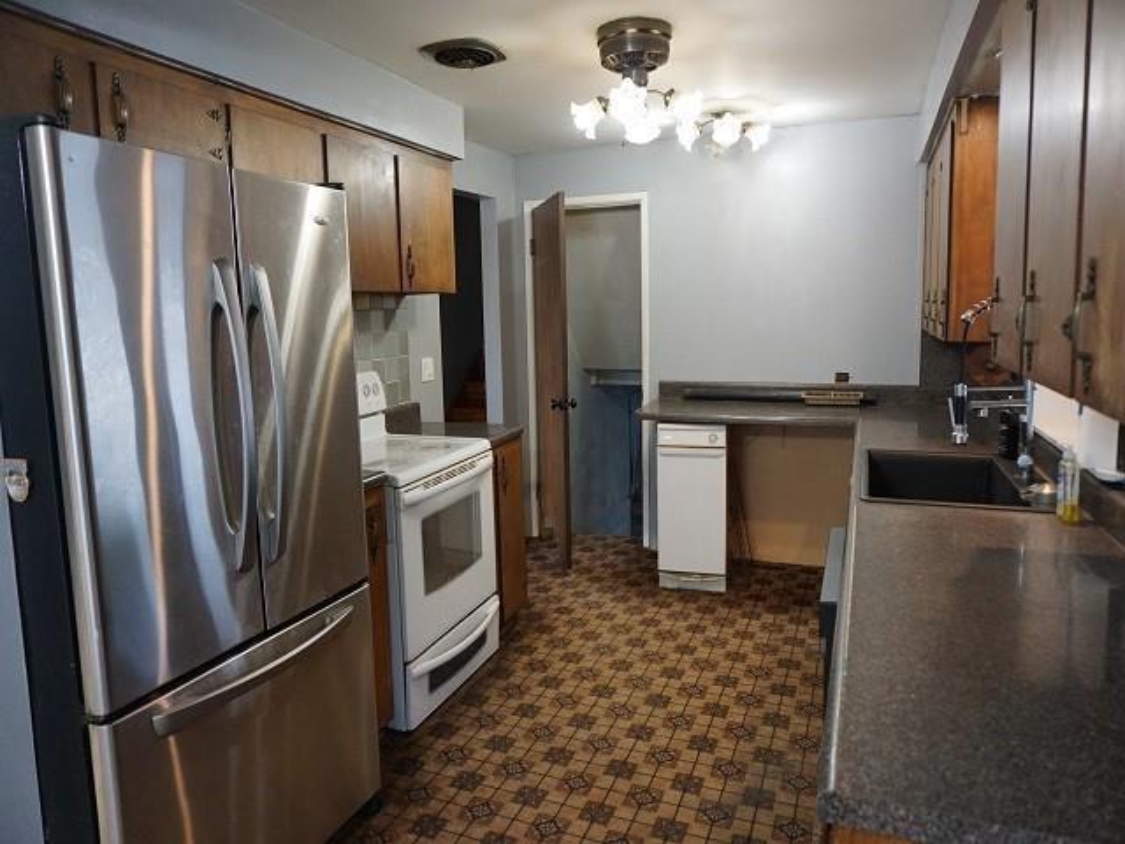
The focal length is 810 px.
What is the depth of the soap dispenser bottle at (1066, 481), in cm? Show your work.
Edges: (1068, 448), (1068, 523)
True size ≈ 17.9 cm
Apparent size = 523 − 448 = 75 px
Depth = focal length × true size ÷ apparent size = 810 × 17.9 ÷ 75 = 193.3 cm
